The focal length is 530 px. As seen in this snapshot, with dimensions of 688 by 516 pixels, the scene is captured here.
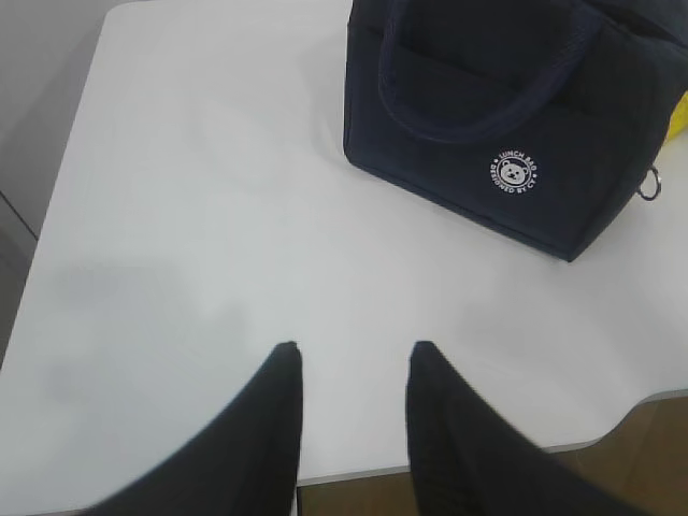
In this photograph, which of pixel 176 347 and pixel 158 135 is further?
pixel 158 135

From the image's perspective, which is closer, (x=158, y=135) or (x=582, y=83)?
(x=582, y=83)

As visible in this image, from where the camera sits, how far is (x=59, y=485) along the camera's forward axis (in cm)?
31.0

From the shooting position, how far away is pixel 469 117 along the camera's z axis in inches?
15.06

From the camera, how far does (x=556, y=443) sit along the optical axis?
328mm

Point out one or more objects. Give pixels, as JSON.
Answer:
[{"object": "bag", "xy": [505, 108]}]

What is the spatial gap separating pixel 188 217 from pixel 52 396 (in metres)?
0.166

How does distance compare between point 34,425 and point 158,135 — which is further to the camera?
point 158,135

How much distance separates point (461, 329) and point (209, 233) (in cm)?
21.4

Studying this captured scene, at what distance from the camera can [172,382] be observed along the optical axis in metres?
0.351

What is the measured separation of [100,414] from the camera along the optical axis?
13.27 inches

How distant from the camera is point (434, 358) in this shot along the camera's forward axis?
10.4cm

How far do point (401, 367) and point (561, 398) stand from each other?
0.105 m

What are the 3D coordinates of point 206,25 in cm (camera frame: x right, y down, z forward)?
(-16.5, -26.0, 64.3)

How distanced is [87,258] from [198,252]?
3.33 inches

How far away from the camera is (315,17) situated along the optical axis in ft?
2.164

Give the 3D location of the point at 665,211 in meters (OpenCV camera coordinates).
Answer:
(0.274, -0.025, 0.454)

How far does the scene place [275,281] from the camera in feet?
1.324
